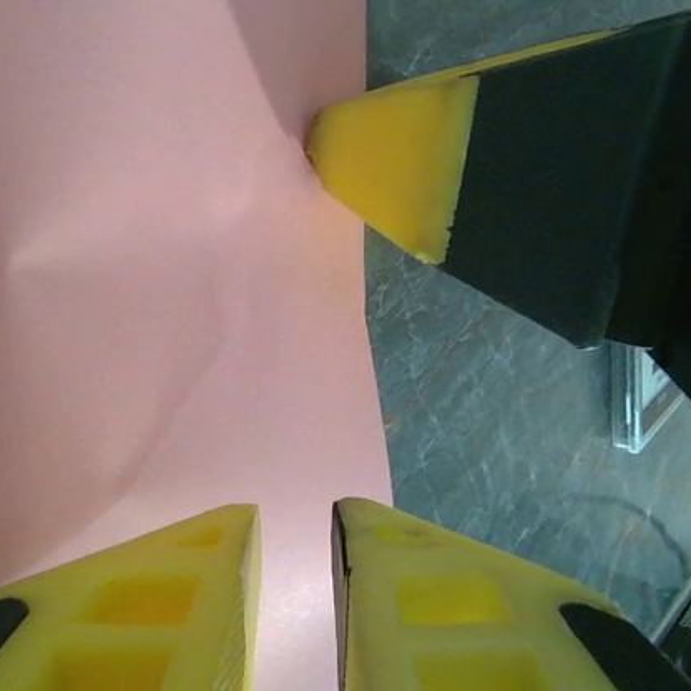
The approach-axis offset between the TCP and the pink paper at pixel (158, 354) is 3.6 centimeters.
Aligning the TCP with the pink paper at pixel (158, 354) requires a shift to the left.
